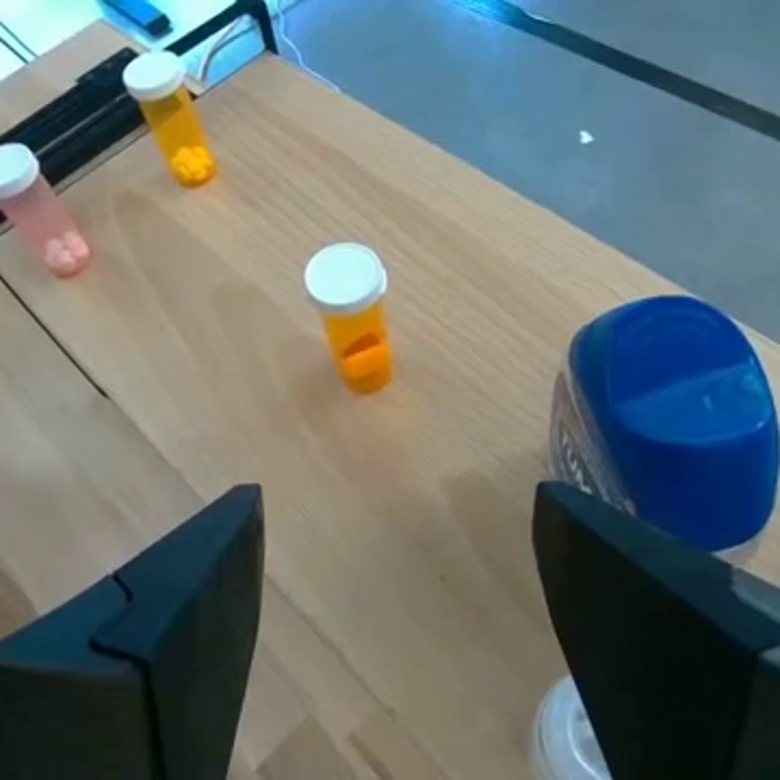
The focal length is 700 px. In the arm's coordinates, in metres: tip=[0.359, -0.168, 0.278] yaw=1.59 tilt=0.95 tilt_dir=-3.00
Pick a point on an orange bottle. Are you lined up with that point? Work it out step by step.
Orange bottle: pixel (170, 124)
Spot straight below the gripper: (454, 682)
Offset right in the picture: about -0.107 m
Offset up in the picture: about 0.238 m
Picture right, in the arm's axes = (cos(yaw), sin(yaw)) = (cos(1.59), sin(1.59)) = (-0.019, 1.000)
Picture up, in the arm's axes = (-sin(yaw), cos(yaw)) = (-1.000, -0.019)
Move = offset right * picture right + offset up * picture up = -0.107 * (-0.019, 1.000) + 0.238 * (-1.000, -0.019) = (-0.236, -0.112) m
New position = tip + move = (0.359, -0.168) + (-0.236, -0.112) = (0.123, -0.280) m
Distance to move = sqrt((-0.236)^2 + (-0.112)^2) = 0.261 m
Lined up (within 0.02 m)? 0.261 >= 0.02, so no
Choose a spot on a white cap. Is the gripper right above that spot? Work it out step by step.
White cap: pixel (345, 274)
Spot straight below the gripper: (454, 682)
Offset right in the picture: about -0.022 m
Offset up in the picture: about 0.115 m
Picture right, in the arm's axes = (cos(yaw), sin(yaw)) = (cos(1.59), sin(1.59)) = (-0.019, 1.000)
Picture up, in the arm's axes = (-sin(yaw), cos(yaw)) = (-1.000, -0.019)
Move = offset right * picture right + offset up * picture up = -0.022 * (-0.019, 1.000) + 0.115 * (-1.000, -0.019) = (-0.115, -0.024) m
New position = tip + move = (0.359, -0.168) + (-0.115, -0.024) = (0.244, -0.192) m
Distance to move = sqrt((-0.115)^2 + (-0.024)^2) = 0.117 m
Lined up (within 0.02 m)? 0.117 >= 0.02, so no
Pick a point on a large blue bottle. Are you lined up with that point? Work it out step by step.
Large blue bottle: pixel (672, 419)
Spot straight below the gripper: (454, 682)
Offset right in the picture: about 0.058 m
Offset up in the picture: about 0.038 m
Picture right, in the arm's axes = (cos(yaw), sin(yaw)) = (cos(1.59), sin(1.59)) = (-0.019, 1.000)
Picture up, in the arm's axes = (-sin(yaw), cos(yaw)) = (-1.000, -0.019)
Move = offset right * picture right + offset up * picture up = 0.058 * (-0.019, 1.000) + 0.038 * (-1.000, -0.019) = (-0.039, 0.057) m
New position = tip + move = (0.359, -0.168) + (-0.039, 0.057) = (0.320, -0.111) m
Distance to move = sqrt((-0.039)^2 + 0.057^2) = 0.069 m
Lined up (within 0.02 m)? 0.069 >= 0.02, so no
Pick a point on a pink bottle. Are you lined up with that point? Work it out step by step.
Pink bottle: pixel (37, 211)
Spot straight below the gripper: (454, 682)
Offset right in the picture: about -0.161 m
Offset up in the picture: about 0.189 m
Picture right, in the arm's axes = (cos(yaw), sin(yaw)) = (cos(1.59), sin(1.59)) = (-0.019, 1.000)
Picture up, in the arm's axes = (-sin(yaw), cos(yaw)) = (-1.000, -0.019)
Move = offset right * picture right + offset up * picture up = -0.161 * (-0.019, 1.000) + 0.189 * (-1.000, -0.019) = (-0.186, -0.165) m
New position = tip + move = (0.359, -0.168) + (-0.186, -0.165) = (0.173, -0.333) m
Distance to move = sqrt((-0.186)^2 + (-0.165)^2) = 0.249 m
Lined up (within 0.02 m)? 0.249 >= 0.02, so no
